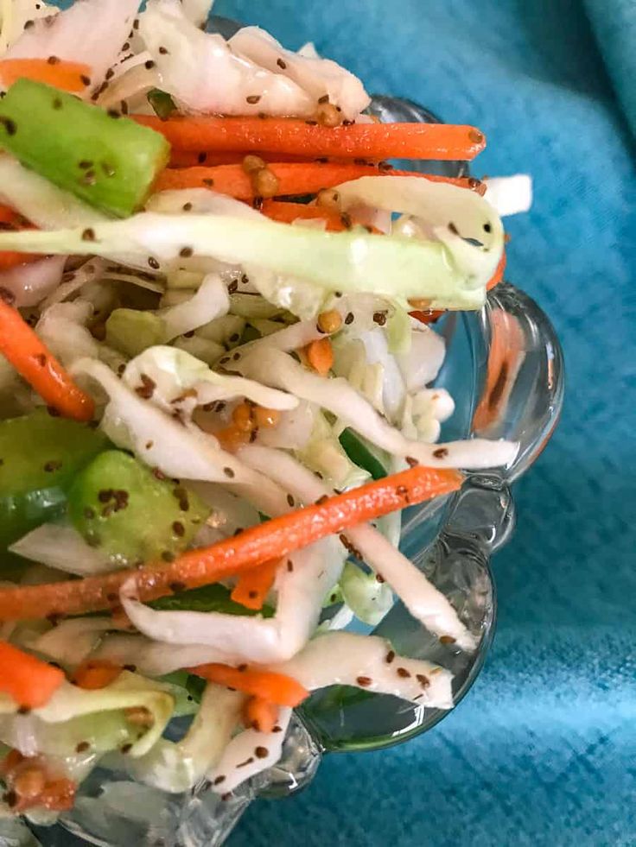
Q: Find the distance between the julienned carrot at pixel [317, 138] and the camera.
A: Relative to the camera, the julienned carrot at pixel [317, 138] sits at a depth of 153 millimetres.
